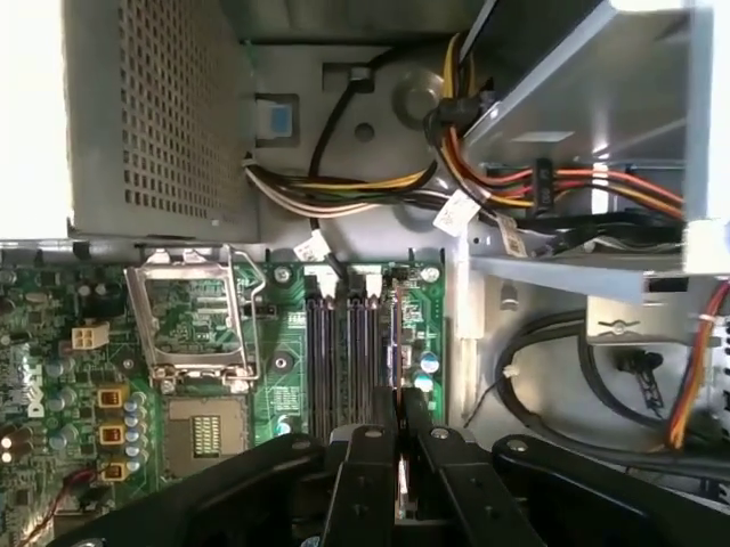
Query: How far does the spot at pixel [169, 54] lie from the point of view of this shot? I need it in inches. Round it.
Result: 5 in
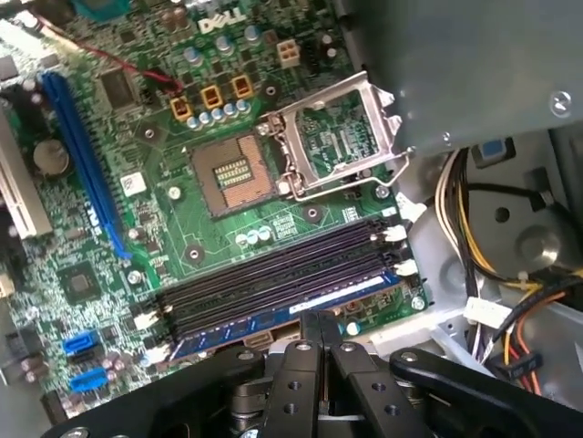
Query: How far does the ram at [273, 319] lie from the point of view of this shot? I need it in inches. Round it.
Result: 8 in
